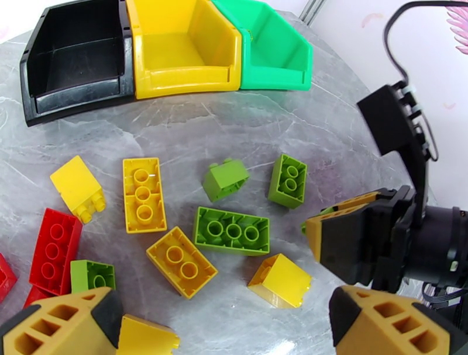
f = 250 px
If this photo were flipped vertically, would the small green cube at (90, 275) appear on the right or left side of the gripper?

left

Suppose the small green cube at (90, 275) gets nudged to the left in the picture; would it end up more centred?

no

